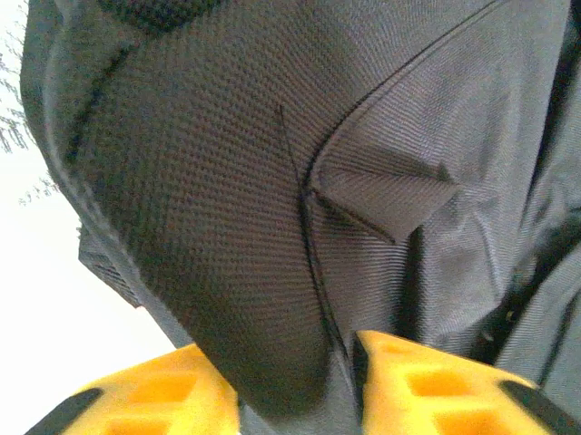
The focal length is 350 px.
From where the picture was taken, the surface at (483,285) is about 5 inches away.
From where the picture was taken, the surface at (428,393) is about 3 inches away.
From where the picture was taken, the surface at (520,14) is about 5 inches away.
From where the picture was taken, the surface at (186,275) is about 2 inches away.
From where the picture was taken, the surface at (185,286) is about 2 inches away.
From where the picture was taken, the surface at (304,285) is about 3 inches away.
